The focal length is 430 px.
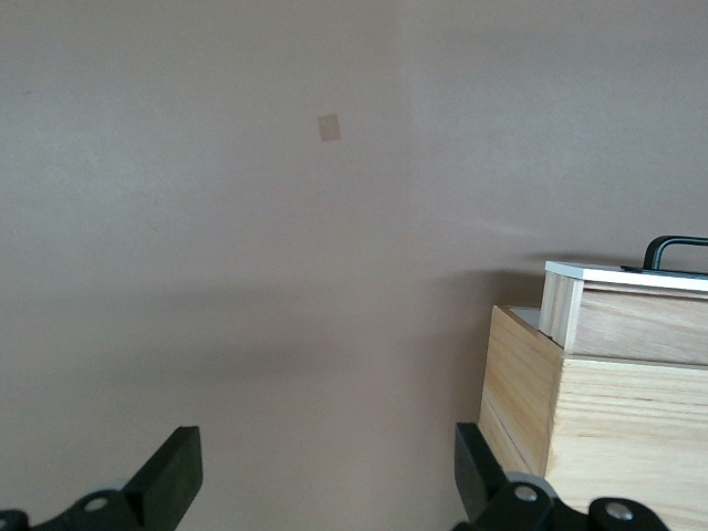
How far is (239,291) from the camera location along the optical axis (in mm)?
553

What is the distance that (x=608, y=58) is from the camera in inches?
19.42

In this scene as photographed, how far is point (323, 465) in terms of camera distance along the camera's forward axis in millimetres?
589

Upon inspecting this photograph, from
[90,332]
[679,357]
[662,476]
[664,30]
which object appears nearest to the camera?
[662,476]

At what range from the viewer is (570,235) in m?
0.525

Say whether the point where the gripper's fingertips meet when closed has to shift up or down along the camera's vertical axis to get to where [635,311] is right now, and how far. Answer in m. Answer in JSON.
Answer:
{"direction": "up", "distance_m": 0.025}

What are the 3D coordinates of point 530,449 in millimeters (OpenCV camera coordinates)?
(156, 162, 385)

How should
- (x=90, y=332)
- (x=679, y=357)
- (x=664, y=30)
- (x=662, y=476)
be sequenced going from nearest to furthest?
(x=662, y=476) < (x=679, y=357) < (x=664, y=30) < (x=90, y=332)

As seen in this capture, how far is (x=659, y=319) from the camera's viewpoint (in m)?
0.383

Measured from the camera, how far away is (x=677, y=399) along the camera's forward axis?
1.106 feet

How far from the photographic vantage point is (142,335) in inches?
22.34

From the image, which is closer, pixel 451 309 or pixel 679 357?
pixel 679 357

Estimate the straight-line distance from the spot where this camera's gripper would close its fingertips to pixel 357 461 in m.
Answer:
0.467

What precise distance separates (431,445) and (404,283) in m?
0.226

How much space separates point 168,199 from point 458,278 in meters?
0.378

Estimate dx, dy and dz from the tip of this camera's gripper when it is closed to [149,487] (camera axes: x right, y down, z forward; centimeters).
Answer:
(-4.6, -0.4, -4.9)

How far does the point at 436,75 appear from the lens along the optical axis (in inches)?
19.79

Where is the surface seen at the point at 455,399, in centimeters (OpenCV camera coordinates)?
(12.9, 17.2, 56.7)

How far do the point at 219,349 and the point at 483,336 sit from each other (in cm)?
34.6

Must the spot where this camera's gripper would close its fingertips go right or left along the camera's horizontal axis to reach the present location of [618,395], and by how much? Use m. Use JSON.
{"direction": "right", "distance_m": 0.219}

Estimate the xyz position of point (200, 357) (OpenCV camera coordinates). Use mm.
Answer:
(-209, 117, 570)

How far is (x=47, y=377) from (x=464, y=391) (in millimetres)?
566

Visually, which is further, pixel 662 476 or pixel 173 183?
pixel 173 183

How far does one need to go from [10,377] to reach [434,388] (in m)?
0.578

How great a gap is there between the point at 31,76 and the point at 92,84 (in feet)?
0.246

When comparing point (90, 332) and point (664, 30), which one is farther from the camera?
point (90, 332)

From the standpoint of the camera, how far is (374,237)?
1.755 ft
